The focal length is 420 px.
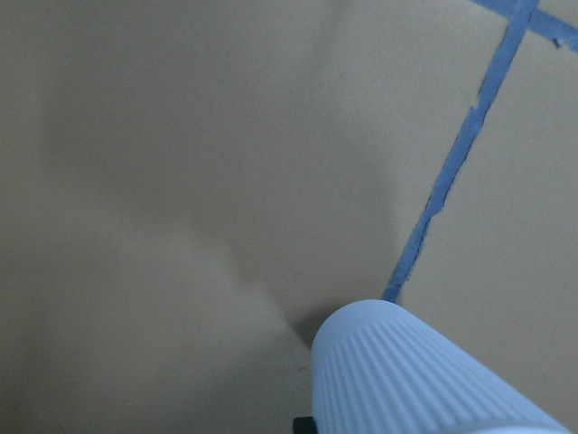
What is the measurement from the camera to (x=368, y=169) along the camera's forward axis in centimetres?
20.2

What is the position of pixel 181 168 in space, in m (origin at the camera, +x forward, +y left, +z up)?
(0.195, 0.050, 0.024)

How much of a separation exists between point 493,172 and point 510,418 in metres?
0.135

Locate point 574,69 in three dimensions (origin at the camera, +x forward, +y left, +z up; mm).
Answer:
(199, -136, 72)

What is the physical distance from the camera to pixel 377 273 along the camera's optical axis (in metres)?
0.215

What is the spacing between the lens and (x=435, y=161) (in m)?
0.204

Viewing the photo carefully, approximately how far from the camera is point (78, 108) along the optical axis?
0.609 ft

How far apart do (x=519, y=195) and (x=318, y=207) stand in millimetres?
102

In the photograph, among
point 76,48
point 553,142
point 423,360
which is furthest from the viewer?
point 553,142

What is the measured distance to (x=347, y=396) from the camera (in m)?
0.131

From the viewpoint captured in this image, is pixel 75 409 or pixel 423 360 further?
pixel 75 409

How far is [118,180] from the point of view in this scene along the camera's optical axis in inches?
7.65

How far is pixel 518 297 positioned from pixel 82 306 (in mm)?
225

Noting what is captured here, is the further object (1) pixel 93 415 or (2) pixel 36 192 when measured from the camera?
(1) pixel 93 415

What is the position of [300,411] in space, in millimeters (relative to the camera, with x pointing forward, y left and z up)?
(231, -6, -106)

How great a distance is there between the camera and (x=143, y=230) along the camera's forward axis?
200mm

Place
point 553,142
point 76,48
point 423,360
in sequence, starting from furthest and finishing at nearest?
point 553,142 > point 76,48 > point 423,360

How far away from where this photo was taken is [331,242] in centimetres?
21.0

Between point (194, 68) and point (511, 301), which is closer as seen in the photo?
point (194, 68)

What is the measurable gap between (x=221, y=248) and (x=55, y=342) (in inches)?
3.79

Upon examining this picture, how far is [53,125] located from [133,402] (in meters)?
0.145

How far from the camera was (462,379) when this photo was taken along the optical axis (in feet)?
0.403

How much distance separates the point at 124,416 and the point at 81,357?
40 millimetres
